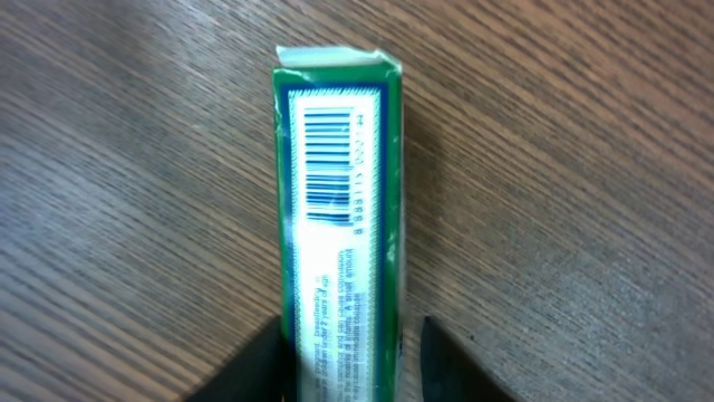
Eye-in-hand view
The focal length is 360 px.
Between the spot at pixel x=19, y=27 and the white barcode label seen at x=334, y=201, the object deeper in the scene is the spot at pixel x=19, y=27.
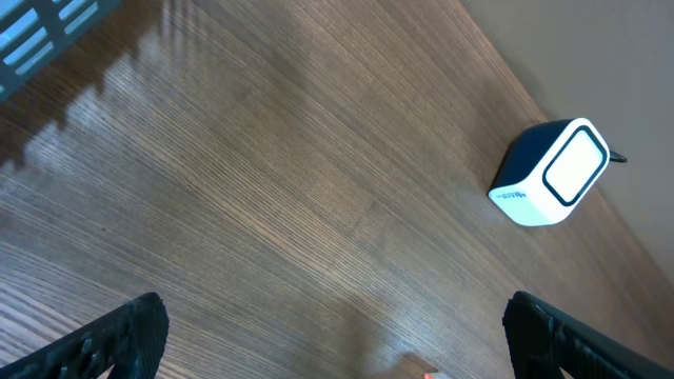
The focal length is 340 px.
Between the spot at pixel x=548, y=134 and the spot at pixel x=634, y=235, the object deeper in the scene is the spot at pixel x=634, y=235.
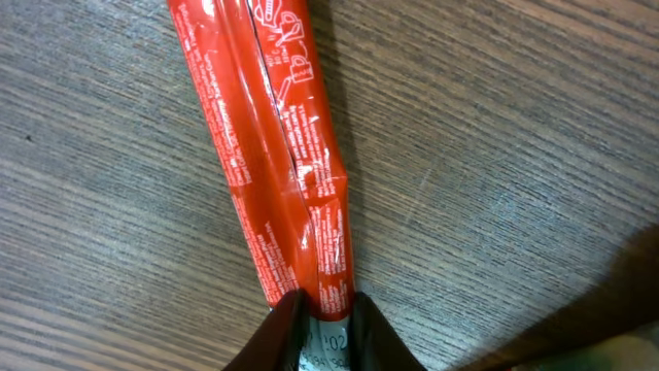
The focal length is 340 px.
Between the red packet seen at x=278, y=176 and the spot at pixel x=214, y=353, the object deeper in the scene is the spot at pixel x=214, y=353.
